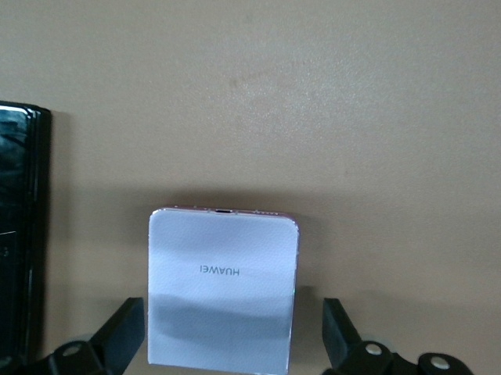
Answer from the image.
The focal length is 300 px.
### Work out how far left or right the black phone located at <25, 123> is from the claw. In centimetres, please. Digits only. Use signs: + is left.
+10.0

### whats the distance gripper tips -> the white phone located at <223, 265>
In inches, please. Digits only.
1.2

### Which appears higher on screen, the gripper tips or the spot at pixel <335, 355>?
the gripper tips

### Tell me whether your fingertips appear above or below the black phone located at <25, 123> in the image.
below

